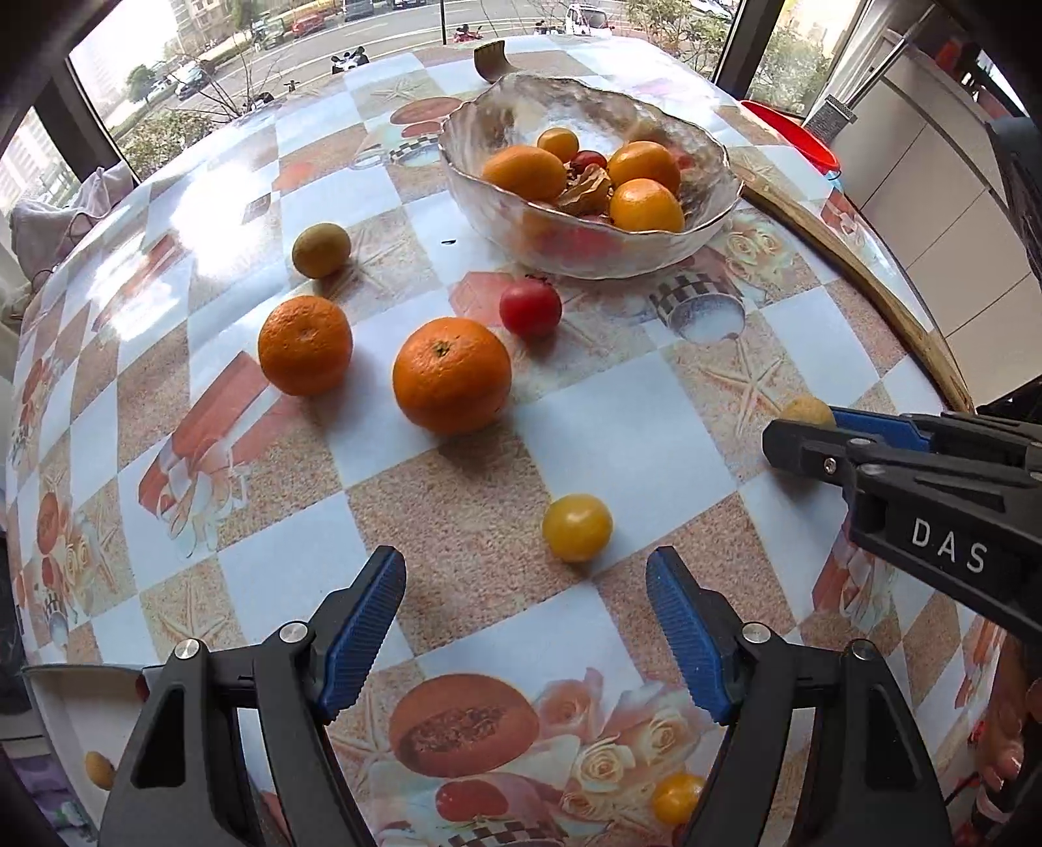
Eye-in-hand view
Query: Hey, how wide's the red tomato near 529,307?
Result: It measures about 23mm.
